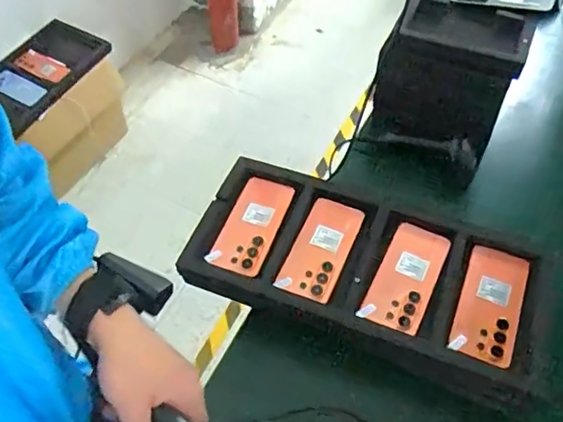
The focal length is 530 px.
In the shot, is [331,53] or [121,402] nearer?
[121,402]

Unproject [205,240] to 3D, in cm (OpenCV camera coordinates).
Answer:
(-11.2, 4.4, 77.8)

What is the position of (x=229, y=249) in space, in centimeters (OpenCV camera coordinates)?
(-7.4, 5.6, 76.0)

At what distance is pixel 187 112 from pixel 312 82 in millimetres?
541

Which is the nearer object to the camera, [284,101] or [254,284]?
[254,284]

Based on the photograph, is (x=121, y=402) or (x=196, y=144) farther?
(x=196, y=144)

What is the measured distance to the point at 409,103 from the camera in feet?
3.122

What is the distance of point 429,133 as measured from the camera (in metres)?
0.941

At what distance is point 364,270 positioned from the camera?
0.743m

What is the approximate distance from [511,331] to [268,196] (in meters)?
0.390

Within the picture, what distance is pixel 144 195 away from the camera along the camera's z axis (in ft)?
6.585

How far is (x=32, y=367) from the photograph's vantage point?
375 mm

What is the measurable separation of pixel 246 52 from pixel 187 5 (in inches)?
12.37

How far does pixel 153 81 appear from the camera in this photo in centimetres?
211.6

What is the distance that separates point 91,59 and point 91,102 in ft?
0.443

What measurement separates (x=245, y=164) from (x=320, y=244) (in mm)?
184

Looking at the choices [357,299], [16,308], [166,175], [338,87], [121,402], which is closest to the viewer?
[16,308]

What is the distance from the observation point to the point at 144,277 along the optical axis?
48.4 cm

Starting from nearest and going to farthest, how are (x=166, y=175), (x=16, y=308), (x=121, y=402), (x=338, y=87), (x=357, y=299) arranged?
1. (x=16, y=308)
2. (x=121, y=402)
3. (x=357, y=299)
4. (x=166, y=175)
5. (x=338, y=87)

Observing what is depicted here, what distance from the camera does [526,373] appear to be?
668 millimetres

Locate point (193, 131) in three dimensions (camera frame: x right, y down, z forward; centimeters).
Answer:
(-34.9, -31.7, 209.9)

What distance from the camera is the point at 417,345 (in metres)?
0.673

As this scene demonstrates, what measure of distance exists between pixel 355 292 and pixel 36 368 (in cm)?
44.0
